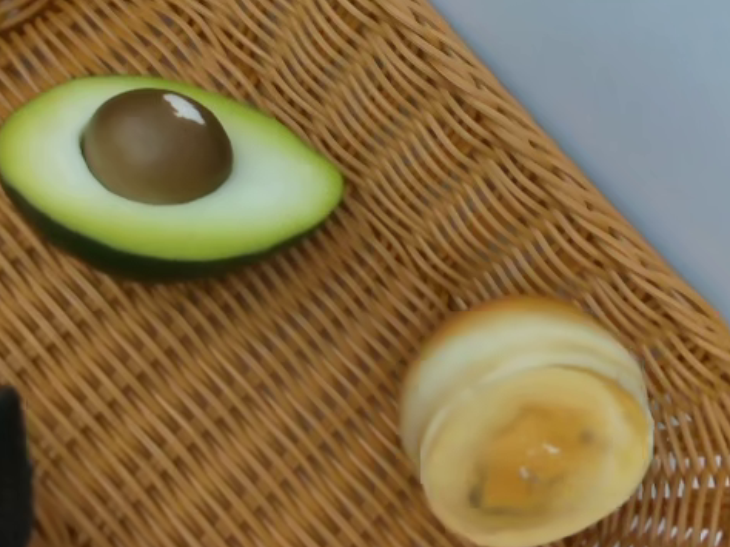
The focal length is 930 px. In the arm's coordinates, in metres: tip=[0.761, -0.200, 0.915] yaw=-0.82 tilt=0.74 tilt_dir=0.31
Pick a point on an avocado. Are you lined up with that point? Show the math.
Avocado: at (164, 171)
Where the gripper would land, going straight down: (185, 443)
Gap right in the picture ≈ -0.016 m
Gap up in the picture ≈ 0.065 m
Picture right, in the arm's axes = (cos(yaw), sin(yaw)) = (cos(-0.82), sin(-0.82)) = (0.682, -0.731)
Picture up, in the arm's axes = (-sin(yaw), cos(yaw)) = (0.731, 0.682)
Move = gap right * picture right + gap up * picture up = -0.016 * (0.682, -0.731) + 0.065 * (0.731, 0.682) = (0.037, 0.056) m
Goal = tip + move = (0.761, -0.200) + (0.037, 0.056) = (0.798, -0.144) m
Length of the move = sqrt(0.037^2 + 0.056^2) = 0.067 m
Lined up (within 0.02 m)? 0.067 >= 0.02, so no
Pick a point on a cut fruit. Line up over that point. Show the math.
Cut fruit: at (535, 436)
Where the gripper would land, going straight down: (185, 443)
Gap right in the picture ≈ 0.076 m
Gap up in the picture ≈ 0.000 m
Picture right, in the arm's axes = (cos(yaw), sin(yaw)) = (cos(-0.82), sin(-0.82)) = (0.682, -0.731)
Picture up, in the arm's axes = (-sin(yaw), cos(yaw)) = (0.731, 0.682)
Move = gap right * picture right + gap up * picture up = 0.076 * (0.682, -0.731) + 0.000 * (0.731, 0.682) = (0.052, -0.056) m
Goal = tip + move = (0.761, -0.200) + (0.052, -0.056) = (0.813, -0.256) m
Length of the move = sqrt(0.052^2 + (-0.056)^2) = 0.076 m
Lined up already (within 0.02 m)? 0.076 >= 0.02, so no
